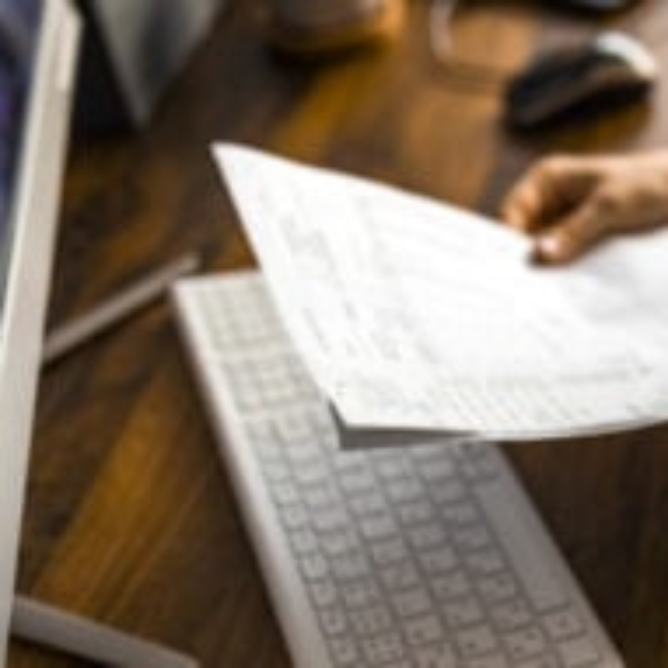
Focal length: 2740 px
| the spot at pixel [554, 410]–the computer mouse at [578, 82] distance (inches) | 14 |
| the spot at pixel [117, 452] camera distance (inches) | 48 |
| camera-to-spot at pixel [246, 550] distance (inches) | 45 |
